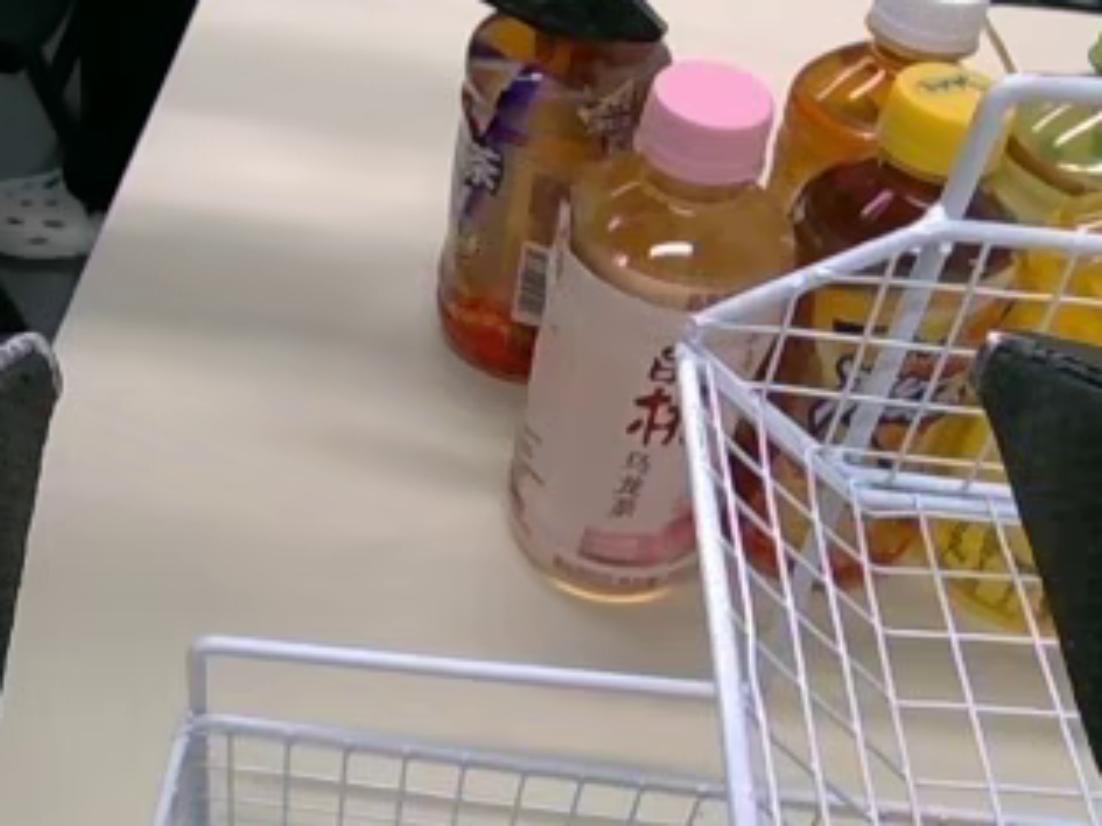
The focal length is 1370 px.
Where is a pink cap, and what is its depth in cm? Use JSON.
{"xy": [708, 120], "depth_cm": 33.1}
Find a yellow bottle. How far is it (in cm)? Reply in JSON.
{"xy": [676, 225], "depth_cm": 33.9}
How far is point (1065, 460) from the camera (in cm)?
9.2
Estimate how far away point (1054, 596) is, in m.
0.09
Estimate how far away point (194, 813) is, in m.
0.32
